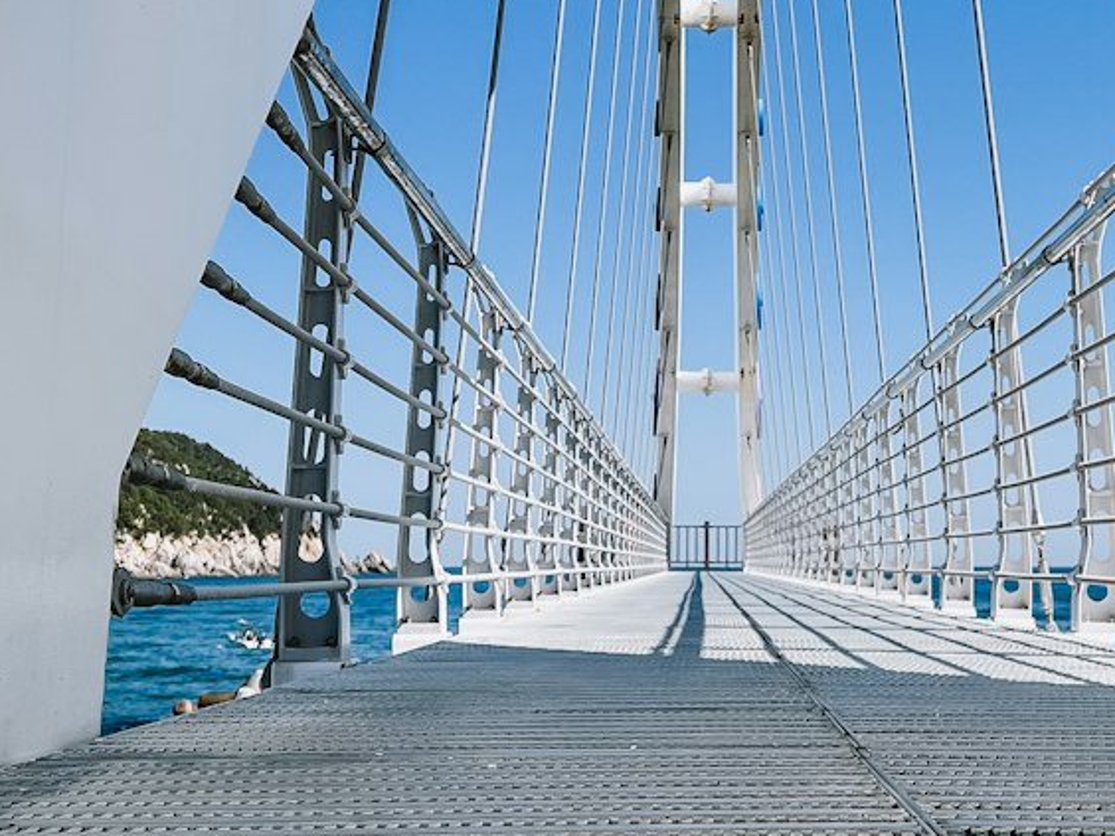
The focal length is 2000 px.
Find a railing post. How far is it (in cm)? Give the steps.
Location: (319, 404)
Edges: (303, 72), (303, 672)
Span in the image = 672 − 72 = 600 px
Real span ≈ 112.2 cm
Depth = focal length × real span ÷ span in the image = 2000 × 112.2 ÷ 600 = 374.0 cm
